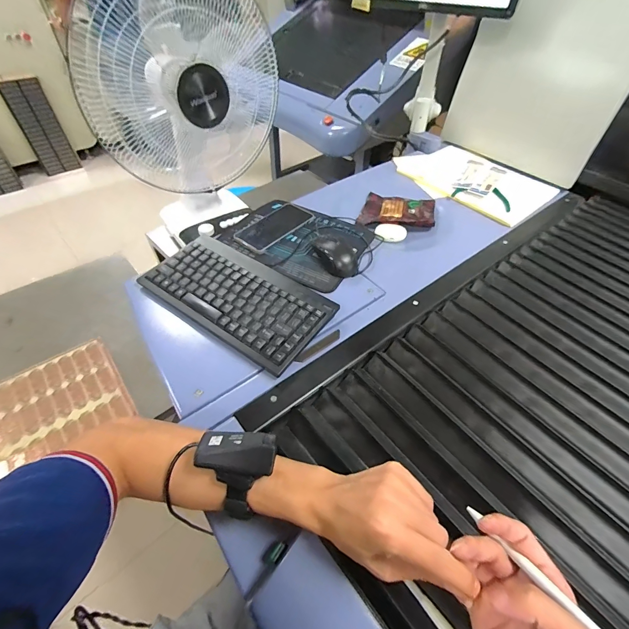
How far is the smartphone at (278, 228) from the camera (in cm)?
67.0
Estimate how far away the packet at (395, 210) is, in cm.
75.2
